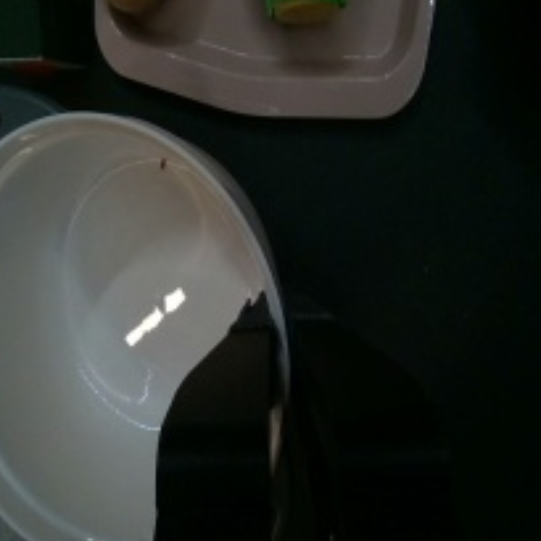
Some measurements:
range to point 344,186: 19.5 cm
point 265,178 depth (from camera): 20.1 cm
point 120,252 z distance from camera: 15.1 cm
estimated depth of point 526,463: 19.8 cm
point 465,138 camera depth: 18.3 cm
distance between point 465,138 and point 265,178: 9.0 cm
